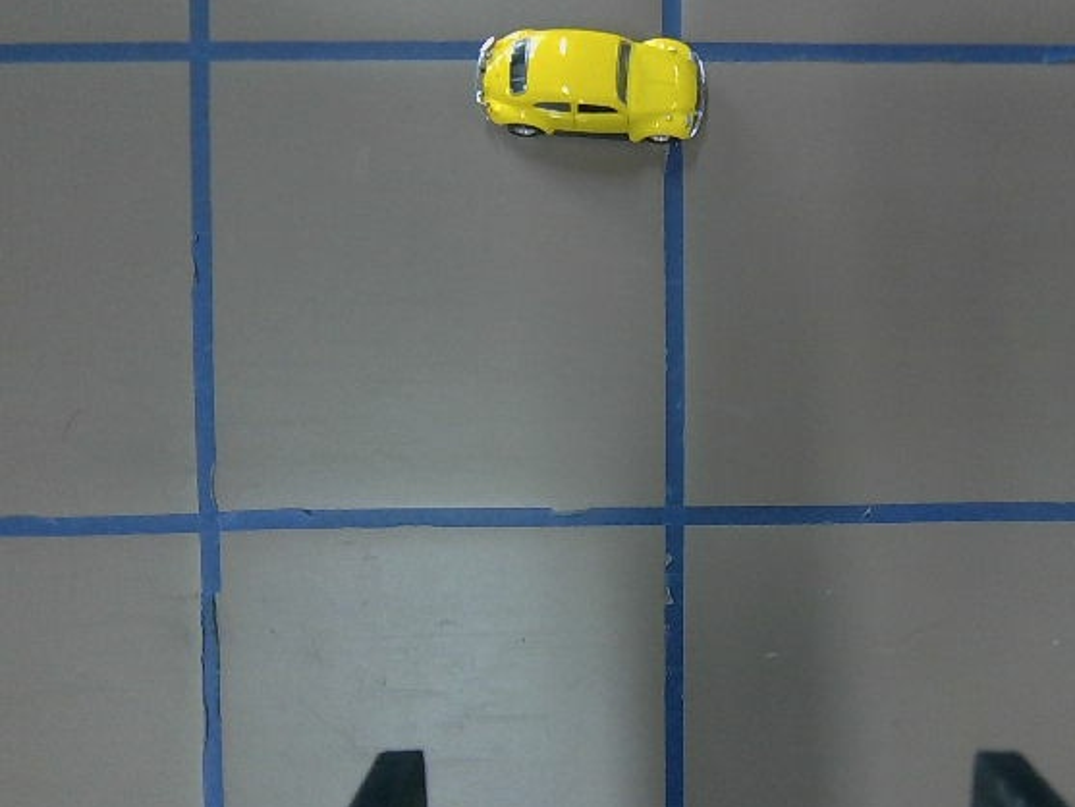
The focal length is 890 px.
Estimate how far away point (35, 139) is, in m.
0.452
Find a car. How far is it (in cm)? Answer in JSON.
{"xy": [572, 82], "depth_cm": 42.1}
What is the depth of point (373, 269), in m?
0.460
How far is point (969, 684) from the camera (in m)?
0.474
